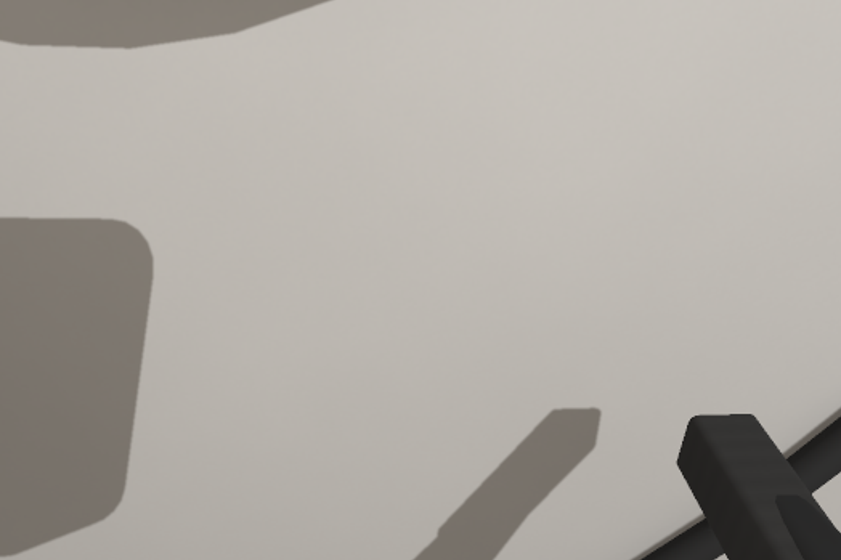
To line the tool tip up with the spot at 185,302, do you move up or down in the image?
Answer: up
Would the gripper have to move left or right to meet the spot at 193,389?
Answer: left
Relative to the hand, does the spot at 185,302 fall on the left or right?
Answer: left
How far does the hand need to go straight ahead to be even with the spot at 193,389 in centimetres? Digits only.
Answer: 1.8
